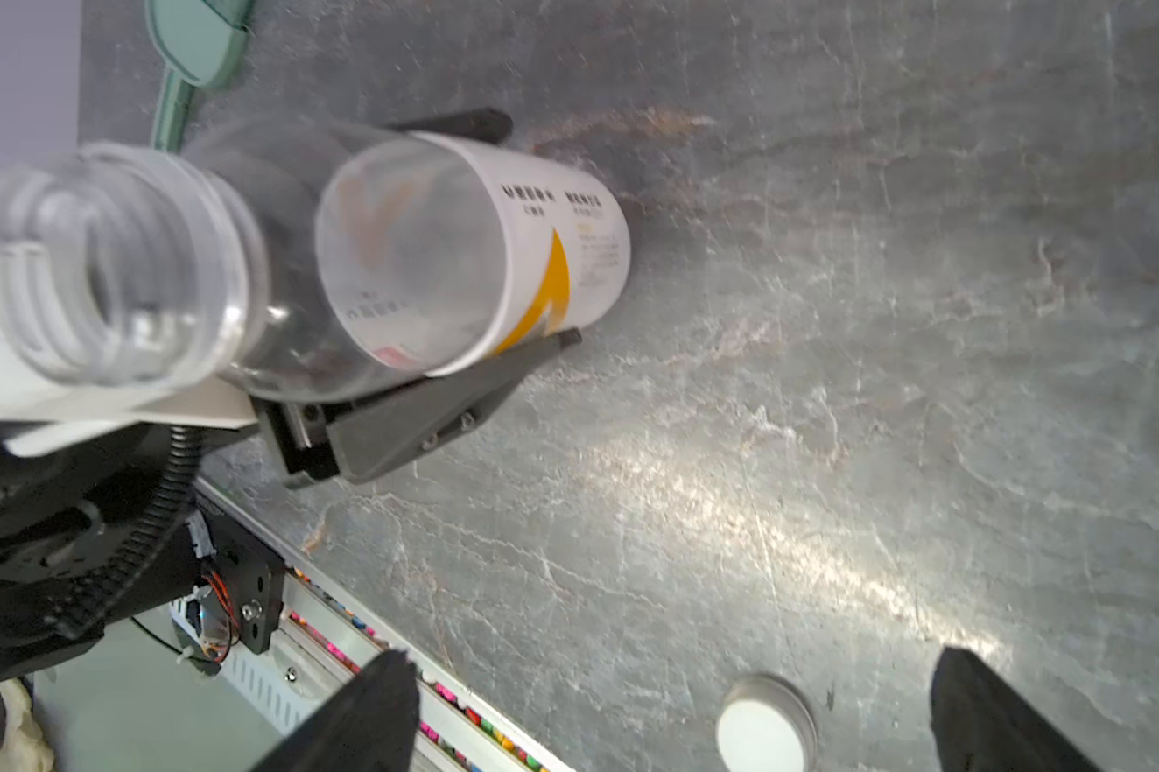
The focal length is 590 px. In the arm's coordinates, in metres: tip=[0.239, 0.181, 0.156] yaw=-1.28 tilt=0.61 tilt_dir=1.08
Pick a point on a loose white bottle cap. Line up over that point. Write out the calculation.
Loose white bottle cap: at (767, 738)
Going straight down, the gripper lands at: (842, 477)
Gap right in the image ~ -0.027 m
Gap up in the image ~ -0.100 m
Image right, in the arm's axes = (cos(yaw), sin(yaw)) = (cos(-1.28), sin(-1.28)) = (0.287, -0.958)
Image up, in the arm's axes = (-sin(yaw), cos(yaw)) = (0.958, 0.287)
Move = gap right * image right + gap up * image up = -0.027 * (0.287, -0.958) + (-0.100) * (0.958, 0.287) = (-0.104, -0.003) m
Goal = tip + move = (0.239, 0.181) + (-0.104, -0.003) = (0.135, 0.178) m
Length of the move = sqrt((-0.104)**2 + (-0.003)**2) = 0.104 m
Lined up to begin with (within 0.02 m)? 0.104 >= 0.02, so no
